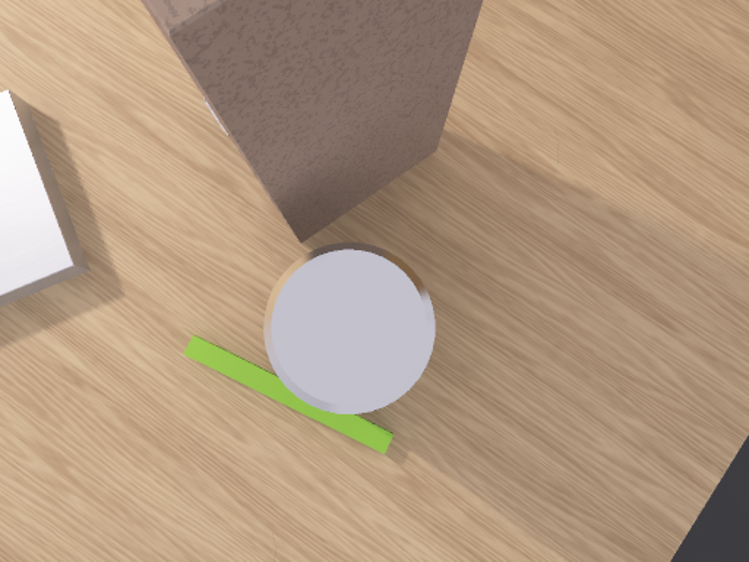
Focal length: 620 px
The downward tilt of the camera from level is 83°.
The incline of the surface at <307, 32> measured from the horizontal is 90°.
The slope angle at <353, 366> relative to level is 0°.
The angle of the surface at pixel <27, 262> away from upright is 90°.
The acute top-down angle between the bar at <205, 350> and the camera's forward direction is 66°.
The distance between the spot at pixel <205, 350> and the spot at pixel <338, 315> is 5 in.
